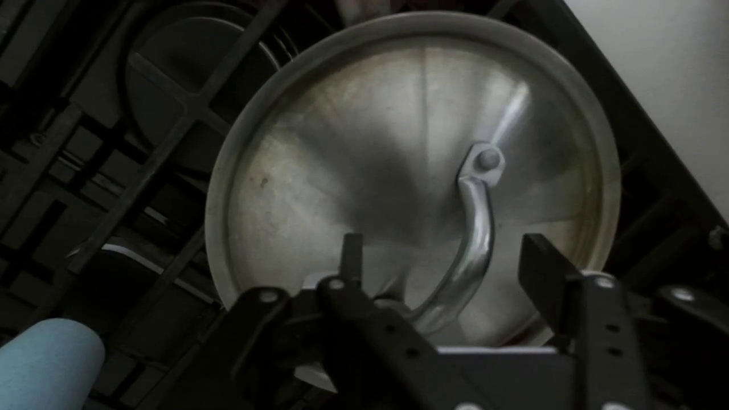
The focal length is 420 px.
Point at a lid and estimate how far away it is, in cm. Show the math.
Position in the image: (398, 187)
Endpoints: (225, 139), (619, 208)
Size in pixels = sqrt((619 - 225)^2 + (208 - 139)^2) = 400 px
Real size ≈ 18.5 cm
Distance = focal length * real size / size in pixels = 420 * 18.5 / 400 = 19.4 cm
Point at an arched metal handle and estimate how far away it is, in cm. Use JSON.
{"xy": [483, 228], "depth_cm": 16.5}
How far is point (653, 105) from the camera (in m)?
0.330
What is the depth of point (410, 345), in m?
0.089
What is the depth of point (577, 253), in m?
0.203
